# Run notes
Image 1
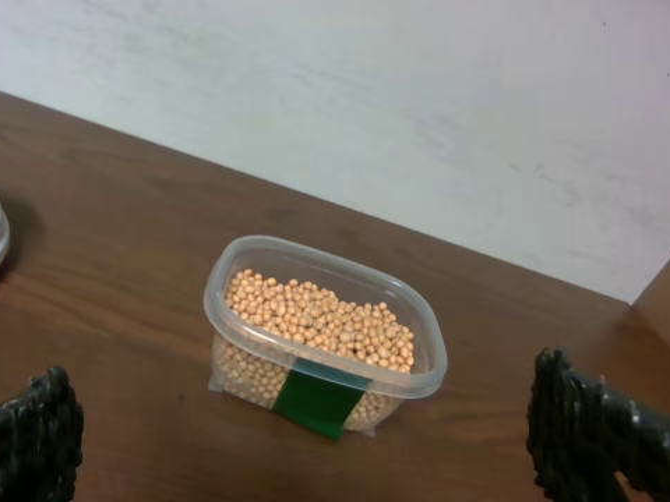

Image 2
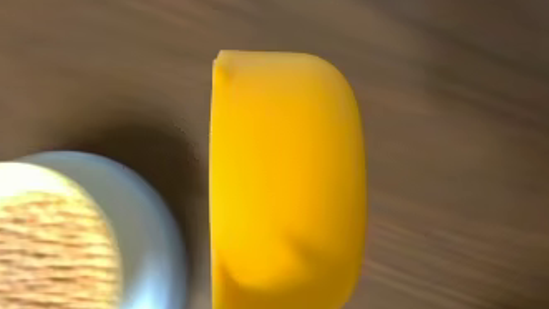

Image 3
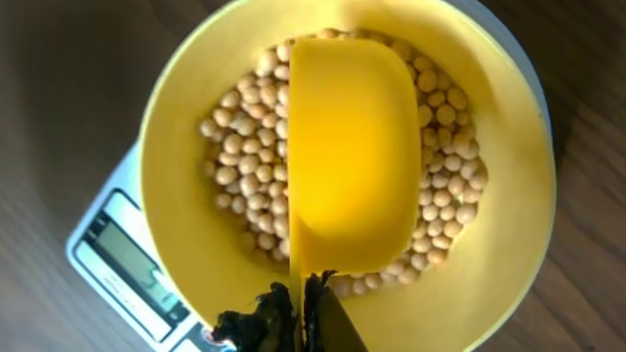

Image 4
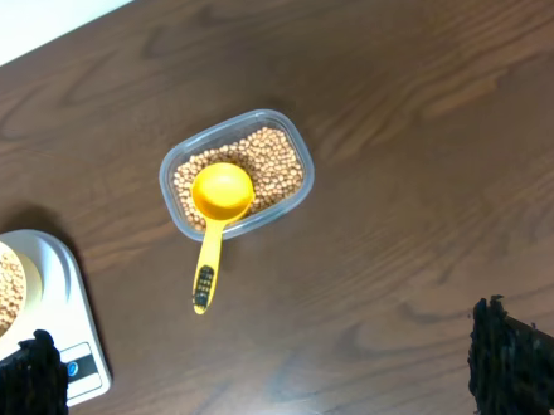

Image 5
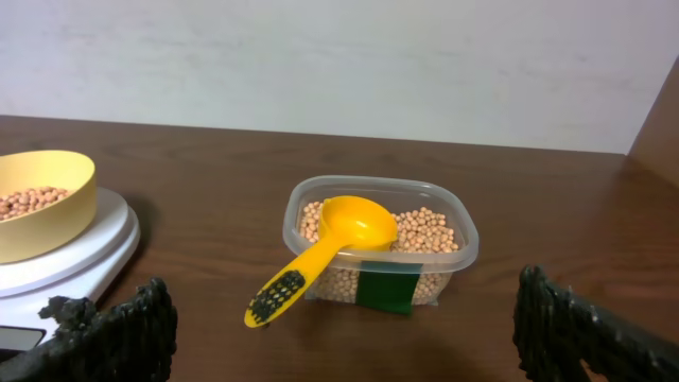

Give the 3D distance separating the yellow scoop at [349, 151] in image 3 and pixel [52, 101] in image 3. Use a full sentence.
distance from the yellow scoop at [349, 151] in image 3 to pixel [52, 101] in image 3 is roughly 202 mm
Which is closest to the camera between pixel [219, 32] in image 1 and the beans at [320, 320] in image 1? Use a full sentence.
From the camera's viewpoint, the closer of pixel [219, 32] in image 1 and the beans at [320, 320] in image 1 is the beans at [320, 320] in image 1.
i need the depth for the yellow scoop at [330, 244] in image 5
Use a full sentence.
In camera coordinates, the yellow scoop at [330, 244] in image 5 has a depth of 247 mm.
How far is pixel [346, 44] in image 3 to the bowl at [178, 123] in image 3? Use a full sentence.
Measured point to point, pixel [346, 44] in image 3 and the bowl at [178, 123] in image 3 are 64 mm apart.
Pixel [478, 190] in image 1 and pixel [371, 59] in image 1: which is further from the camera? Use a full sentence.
Between pixel [478, 190] in image 1 and pixel [371, 59] in image 1, the object deeper in the scene is pixel [478, 190] in image 1.
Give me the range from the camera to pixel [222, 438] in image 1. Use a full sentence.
The camera sees pixel [222, 438] in image 1 at a depth of 269 mm.
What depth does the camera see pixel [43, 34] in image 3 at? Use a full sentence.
The z-distance from the camera to pixel [43, 34] in image 3 is 229 mm.
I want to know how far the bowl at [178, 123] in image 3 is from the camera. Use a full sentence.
The depth of the bowl at [178, 123] in image 3 is 148 mm.
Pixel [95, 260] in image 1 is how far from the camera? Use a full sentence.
Pixel [95, 260] in image 1 lies at roughly 356 mm from the camera.
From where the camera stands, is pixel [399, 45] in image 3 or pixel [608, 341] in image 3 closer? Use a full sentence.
Weighing pixel [399, 45] in image 3 against pixel [608, 341] in image 3 for camera distance, the nearer is pixel [399, 45] in image 3.
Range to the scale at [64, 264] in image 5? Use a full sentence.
Measured from the camera, the scale at [64, 264] in image 5 is 269 mm away.
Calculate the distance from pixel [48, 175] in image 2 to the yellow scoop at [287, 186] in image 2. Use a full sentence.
The Euclidean distance from pixel [48, 175] in image 2 to the yellow scoop at [287, 186] in image 2 measures 195 mm.
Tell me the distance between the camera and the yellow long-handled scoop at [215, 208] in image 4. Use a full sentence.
The range from the camera to the yellow long-handled scoop at [215, 208] in image 4 is 435 mm.
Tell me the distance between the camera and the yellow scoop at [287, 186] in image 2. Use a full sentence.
The distance between the lens and the yellow scoop at [287, 186] in image 2 is 103 mm.
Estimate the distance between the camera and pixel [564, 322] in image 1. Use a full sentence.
In camera coordinates, pixel [564, 322] in image 1 has a depth of 582 mm.
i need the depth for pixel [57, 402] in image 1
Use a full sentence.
Pixel [57, 402] in image 1 lies at roughly 85 mm from the camera.
